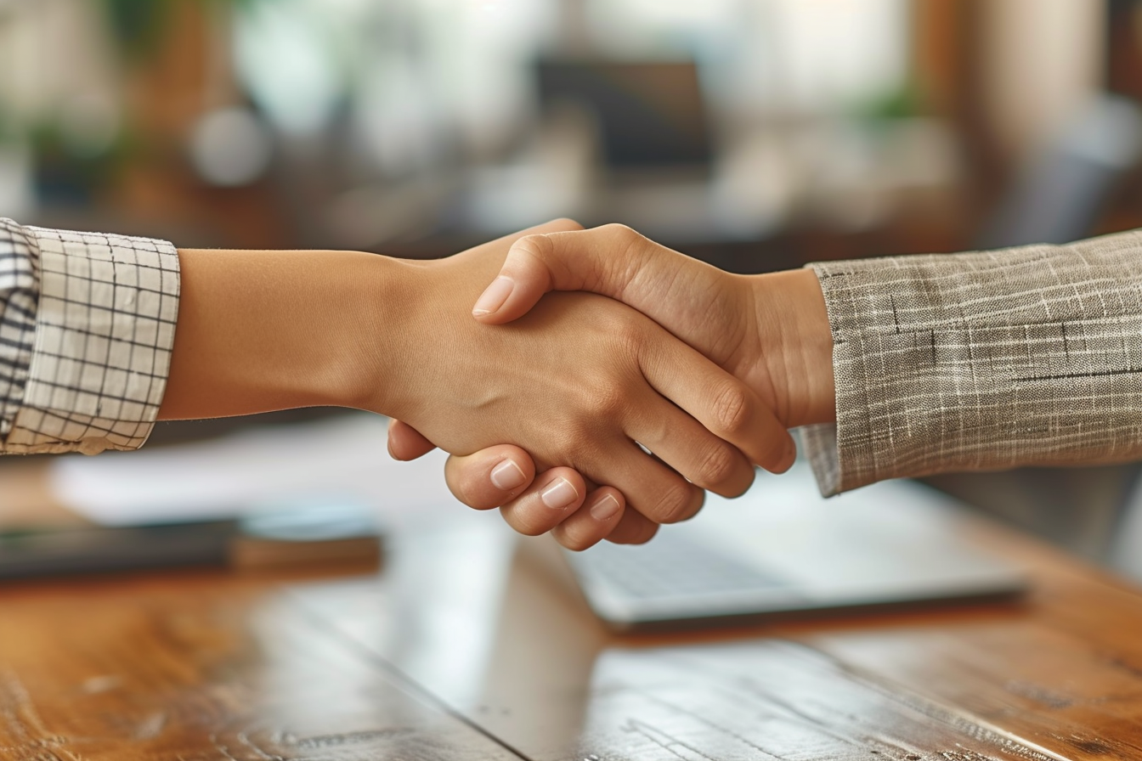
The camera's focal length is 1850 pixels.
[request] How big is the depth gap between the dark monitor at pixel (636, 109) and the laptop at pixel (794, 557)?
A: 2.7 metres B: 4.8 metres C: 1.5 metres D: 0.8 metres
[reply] A
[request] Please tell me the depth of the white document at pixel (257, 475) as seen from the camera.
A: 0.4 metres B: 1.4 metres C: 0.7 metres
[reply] B
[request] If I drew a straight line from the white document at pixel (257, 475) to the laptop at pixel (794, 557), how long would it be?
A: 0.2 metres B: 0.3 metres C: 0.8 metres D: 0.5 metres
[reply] D
